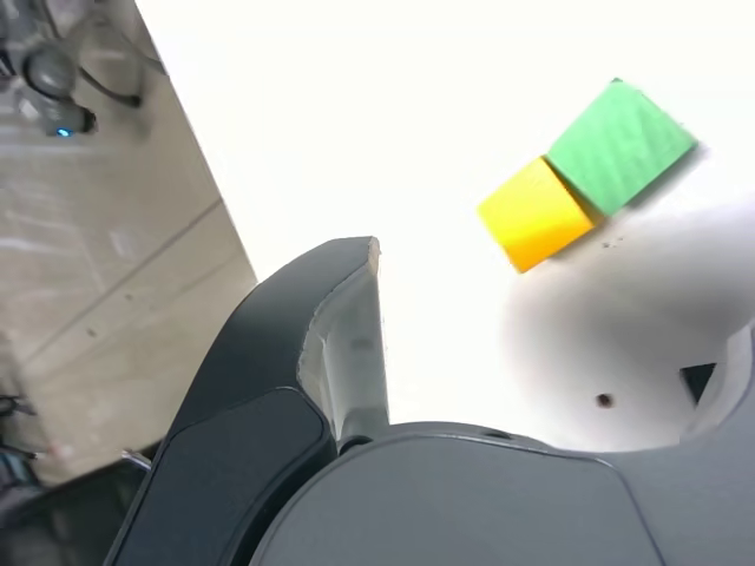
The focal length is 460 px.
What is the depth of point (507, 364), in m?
0.285
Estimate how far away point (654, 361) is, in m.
0.236
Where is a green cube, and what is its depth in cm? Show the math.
Location: (622, 142)
Edge pixels: (581, 113), (652, 179)
Size in pixels = sqrt((652 - 581)**2 + (179 - 113)**2) = 97 px
Physical size ~ 3.9 cm
Distance from the camera = focal length * physical size / size in pixels = 460 * 3.9 / 97 = 18.5 cm
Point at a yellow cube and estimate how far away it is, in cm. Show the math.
Location: (533, 217)
Edge pixels: (498, 242), (567, 191)
Size in pixels = sqrt((567 - 498)**2 + (242 - 191)**2) = 86 px
Physical size ~ 3.9 cm
Distance from the camera = focal length * physical size / size in pixels = 460 * 3.9 / 86 = 20.9 cm
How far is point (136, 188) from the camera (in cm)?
182.2
